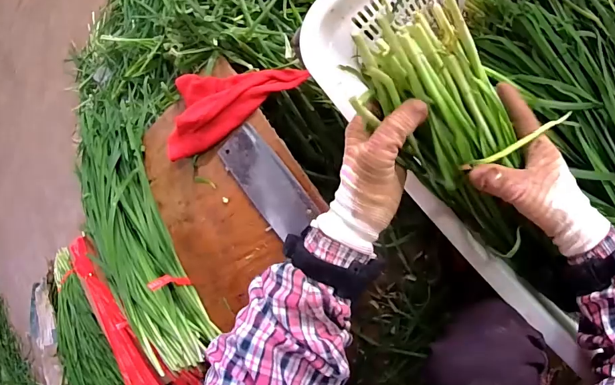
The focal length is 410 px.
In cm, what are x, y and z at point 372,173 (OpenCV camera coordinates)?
(4.9, -1.4, 31.2)

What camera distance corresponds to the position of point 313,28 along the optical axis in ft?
1.466

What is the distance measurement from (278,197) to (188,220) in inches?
7.05

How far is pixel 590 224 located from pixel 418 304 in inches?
19.01

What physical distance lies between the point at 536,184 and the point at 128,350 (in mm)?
751

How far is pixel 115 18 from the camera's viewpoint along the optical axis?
1104mm

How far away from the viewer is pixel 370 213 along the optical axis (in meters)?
0.330

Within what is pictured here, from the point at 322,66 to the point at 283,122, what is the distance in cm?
24.7

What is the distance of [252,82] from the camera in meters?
0.557

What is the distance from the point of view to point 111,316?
72.9 cm

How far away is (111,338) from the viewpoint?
2.414ft

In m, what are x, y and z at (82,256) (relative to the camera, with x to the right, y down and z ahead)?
(-0.464, 0.154, 0.746)

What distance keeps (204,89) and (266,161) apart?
14.1 centimetres

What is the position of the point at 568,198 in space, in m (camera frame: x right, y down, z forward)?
(0.223, 0.016, 0.307)

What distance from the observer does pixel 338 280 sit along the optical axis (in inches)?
13.28

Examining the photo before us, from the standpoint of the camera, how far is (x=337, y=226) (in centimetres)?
33.7

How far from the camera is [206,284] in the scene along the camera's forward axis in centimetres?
62.4
